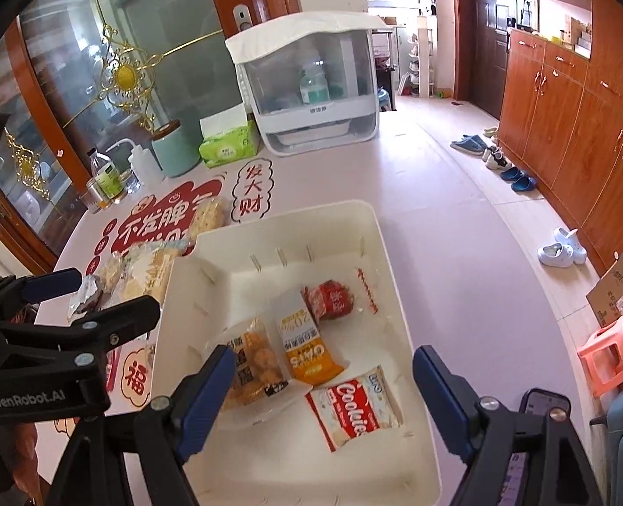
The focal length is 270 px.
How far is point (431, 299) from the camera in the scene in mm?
298

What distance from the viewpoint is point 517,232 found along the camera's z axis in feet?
3.839

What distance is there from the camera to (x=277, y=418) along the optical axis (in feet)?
0.795

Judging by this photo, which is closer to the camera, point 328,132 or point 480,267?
point 480,267

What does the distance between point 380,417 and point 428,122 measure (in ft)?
8.161

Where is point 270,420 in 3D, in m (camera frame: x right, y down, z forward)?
(-0.045, 0.176, 0.241)

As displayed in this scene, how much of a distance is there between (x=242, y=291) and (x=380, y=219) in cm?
22.8

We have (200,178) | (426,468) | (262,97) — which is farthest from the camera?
(200,178)

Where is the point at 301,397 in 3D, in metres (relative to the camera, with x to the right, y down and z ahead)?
(-0.012, 0.152, 0.253)

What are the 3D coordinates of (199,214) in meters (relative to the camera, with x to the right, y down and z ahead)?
(-0.201, -0.071, 0.450)

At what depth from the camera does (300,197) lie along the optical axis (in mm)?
463

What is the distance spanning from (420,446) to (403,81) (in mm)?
3283

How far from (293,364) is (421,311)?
0.522 feet

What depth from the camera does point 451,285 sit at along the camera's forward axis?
0.303m

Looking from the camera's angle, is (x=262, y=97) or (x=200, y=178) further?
(x=200, y=178)

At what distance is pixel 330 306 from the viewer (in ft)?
0.934

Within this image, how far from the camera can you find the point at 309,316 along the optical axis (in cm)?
28.9

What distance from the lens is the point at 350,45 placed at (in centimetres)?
38.6

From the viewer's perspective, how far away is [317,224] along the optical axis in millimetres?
320

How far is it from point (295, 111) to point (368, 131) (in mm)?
167

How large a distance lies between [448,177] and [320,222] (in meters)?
0.286

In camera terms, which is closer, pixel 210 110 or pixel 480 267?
pixel 480 267

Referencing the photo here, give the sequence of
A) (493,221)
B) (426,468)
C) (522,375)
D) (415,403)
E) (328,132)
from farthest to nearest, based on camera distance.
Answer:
(328,132)
(493,221)
(522,375)
(415,403)
(426,468)
